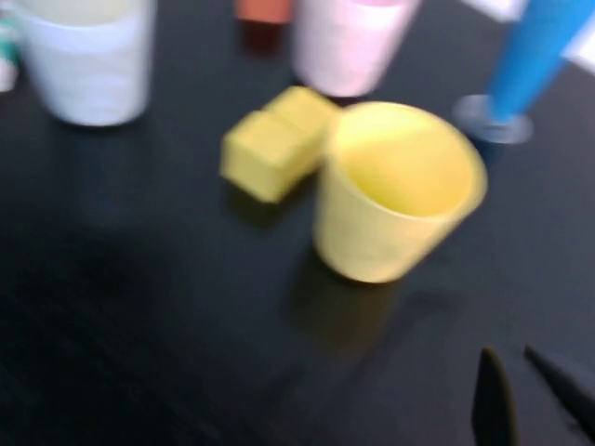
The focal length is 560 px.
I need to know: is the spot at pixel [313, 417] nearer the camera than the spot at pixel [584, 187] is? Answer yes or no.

Yes

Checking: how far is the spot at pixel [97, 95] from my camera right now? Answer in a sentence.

The range from the camera to the spot at pixel [97, 95] is 37.9 cm.

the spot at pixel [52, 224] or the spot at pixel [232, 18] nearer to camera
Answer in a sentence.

In the comparison between the spot at pixel [52, 224] and the spot at pixel [232, 18], the closer to the camera is the spot at pixel [52, 224].

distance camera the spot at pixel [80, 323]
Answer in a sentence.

In this image, the depth of the spot at pixel [80, 323] is roughly 31.7 cm.

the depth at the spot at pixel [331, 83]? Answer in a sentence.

The distance between the camera and the spot at pixel [331, 83] comes out to 46.0 cm.

